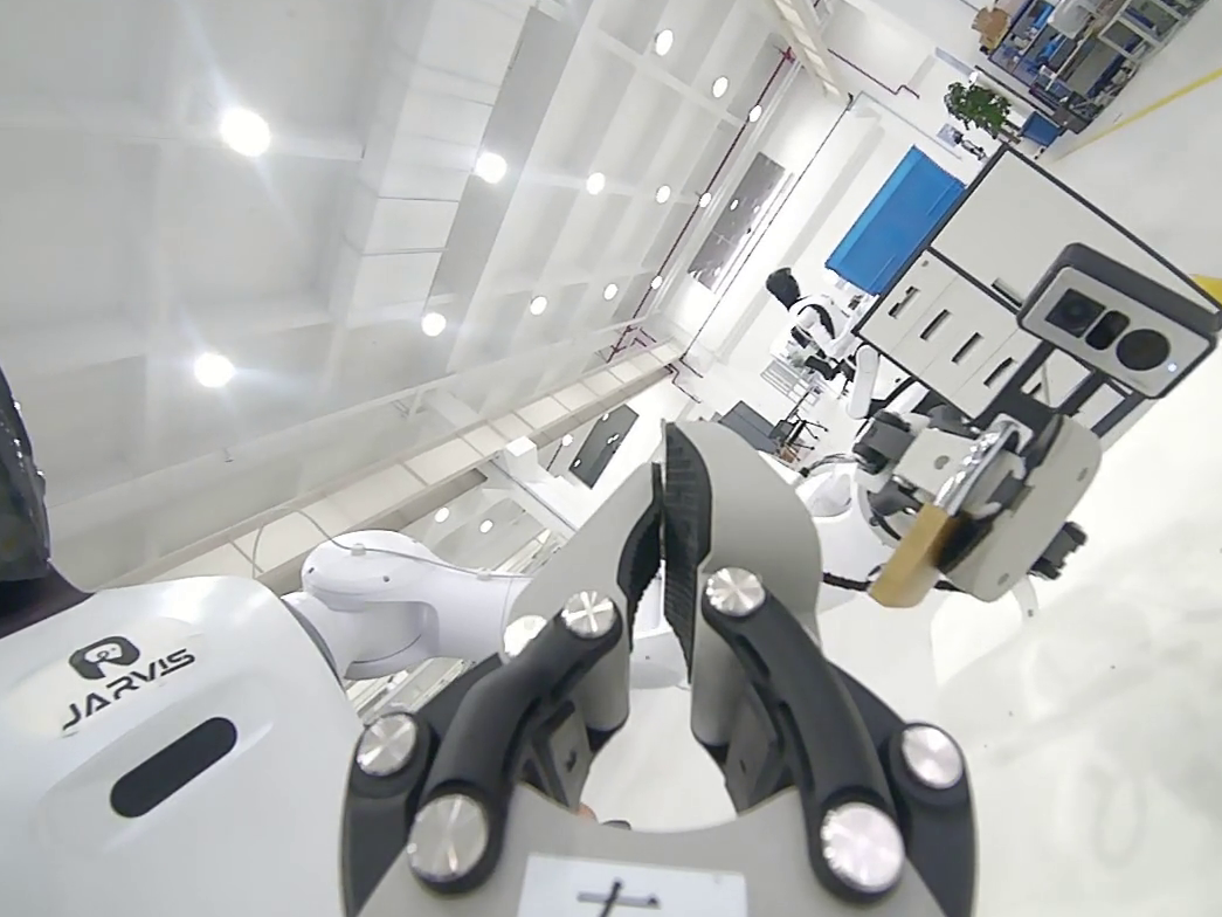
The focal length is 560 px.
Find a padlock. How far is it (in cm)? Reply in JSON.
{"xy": [915, 564], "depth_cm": 16.2}
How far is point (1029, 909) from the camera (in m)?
0.288
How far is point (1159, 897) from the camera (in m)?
0.231
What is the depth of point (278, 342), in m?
3.386
